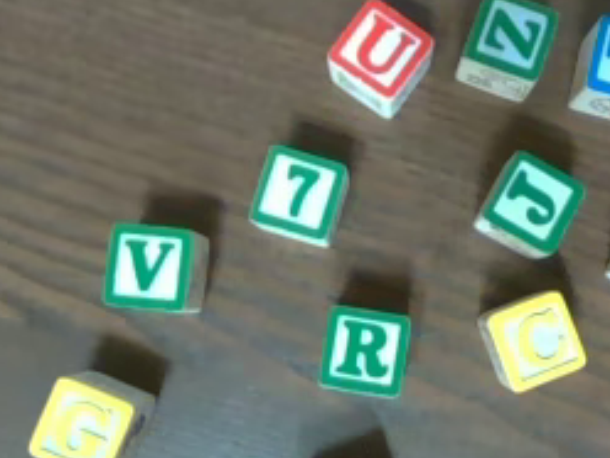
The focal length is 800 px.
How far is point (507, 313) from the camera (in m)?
0.293
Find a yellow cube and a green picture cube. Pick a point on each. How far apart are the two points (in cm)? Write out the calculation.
Yellow cube: at (530, 331), depth ≈ 29.3 cm
Green picture cube: at (512, 28), depth ≈ 30.2 cm
Difference across the image ≈ 11.3 cm
Depth difference = 30.2 - 29.3 = 0.9 cm
Total distance = sqrt(difference across the image^2 + depth difference^2) = sqrt(11.3^2 + 0.9^2) = 11.3 cm
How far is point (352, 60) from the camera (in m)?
0.299
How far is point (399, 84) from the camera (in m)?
0.299
